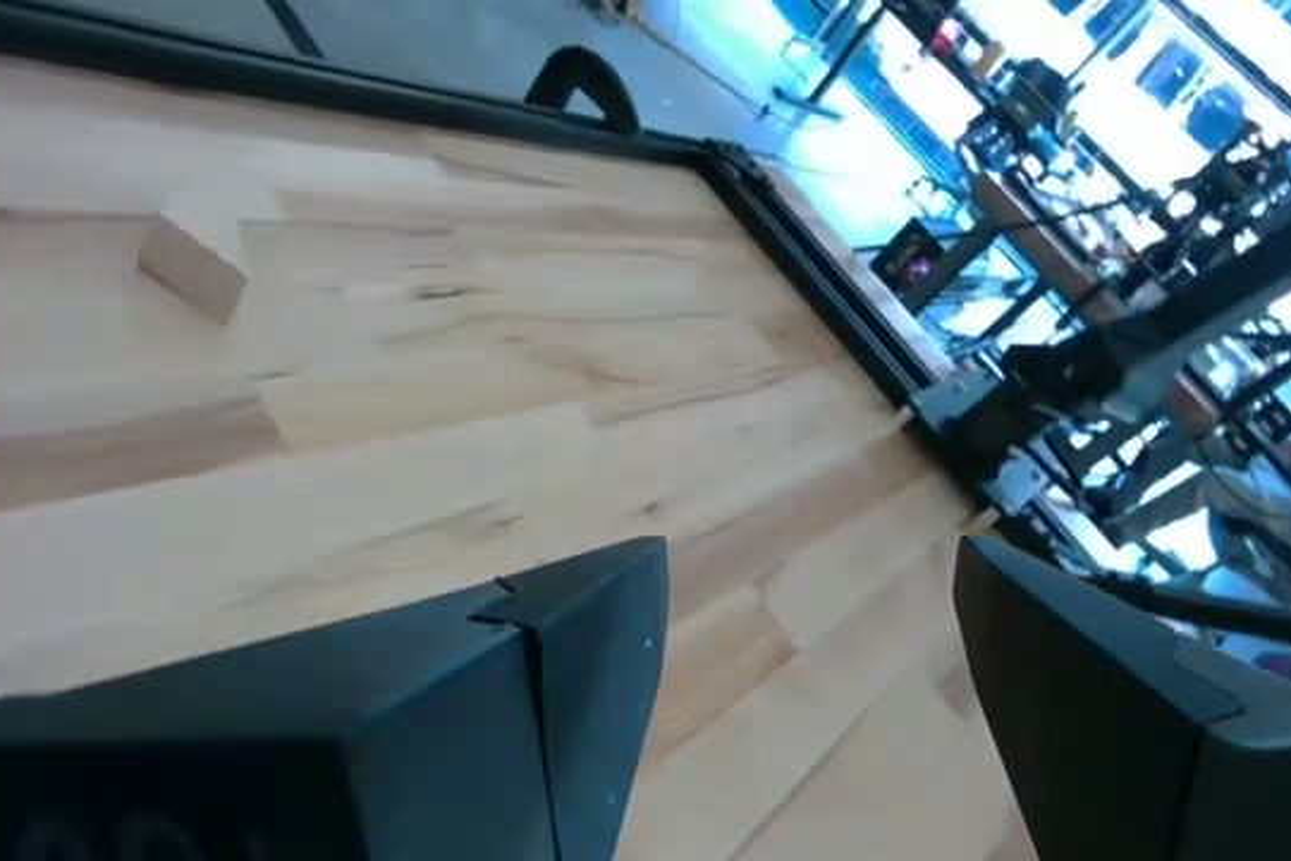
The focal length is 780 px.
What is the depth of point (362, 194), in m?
0.419
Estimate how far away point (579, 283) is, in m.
0.494
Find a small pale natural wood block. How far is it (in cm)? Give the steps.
Pixel: (190, 252)
Edge pixels: (155, 218), (244, 281)
Size in pixels = sqrt((244 - 155)^2 + (281 - 218)^2) = 109 px
Physical size: about 4.0 cm
Depth = focal length * physical size / size in pixels = 780 * 4.0 / 109 = 28.6 cm
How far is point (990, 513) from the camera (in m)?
0.629
